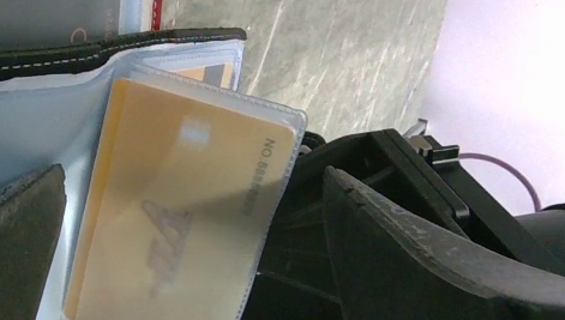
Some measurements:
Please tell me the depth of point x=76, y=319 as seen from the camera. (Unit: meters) It's 0.163 m away.
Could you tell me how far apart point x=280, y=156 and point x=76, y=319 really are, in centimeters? Just about 8.5 cm.
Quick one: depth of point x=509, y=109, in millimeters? About 721 mm.
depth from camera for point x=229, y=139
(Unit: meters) It's roughly 0.144 m from the lens.
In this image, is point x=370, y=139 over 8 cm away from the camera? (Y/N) Y.
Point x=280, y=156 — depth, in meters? Estimated at 0.146 m.
